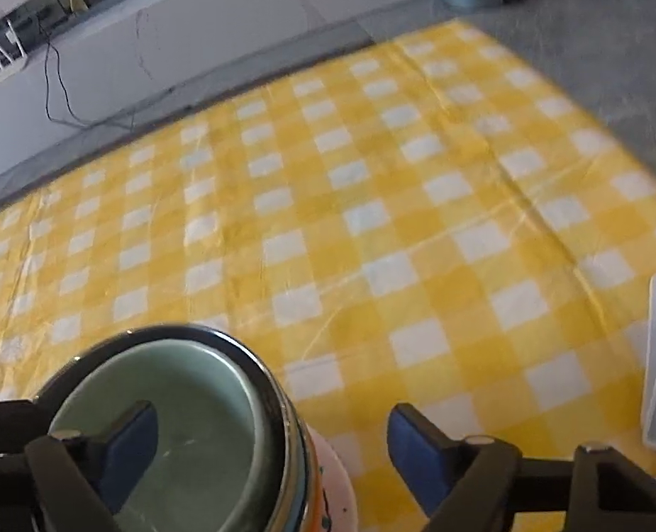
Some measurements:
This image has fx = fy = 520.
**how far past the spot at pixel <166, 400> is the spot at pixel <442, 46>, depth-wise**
It's 329 mm deeper.

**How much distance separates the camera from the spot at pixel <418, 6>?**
That's 1582 mm.

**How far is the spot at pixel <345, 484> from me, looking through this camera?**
Its depth is about 238 mm.

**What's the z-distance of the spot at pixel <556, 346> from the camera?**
Approximately 275 mm.

